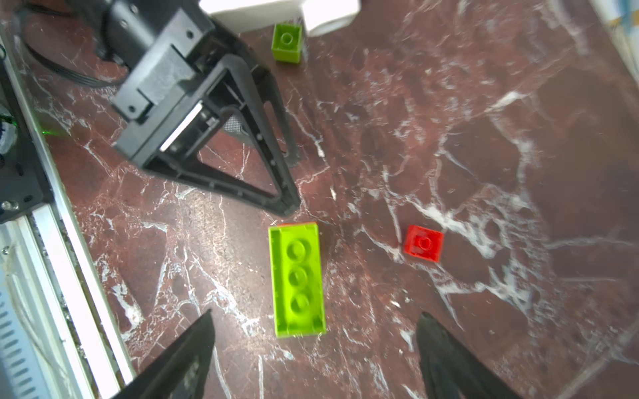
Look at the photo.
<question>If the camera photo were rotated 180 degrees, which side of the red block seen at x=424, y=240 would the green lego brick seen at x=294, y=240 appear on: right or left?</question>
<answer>right</answer>
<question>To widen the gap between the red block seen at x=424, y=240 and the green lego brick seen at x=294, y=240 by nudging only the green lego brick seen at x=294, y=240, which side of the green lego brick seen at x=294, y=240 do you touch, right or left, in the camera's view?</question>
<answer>right</answer>
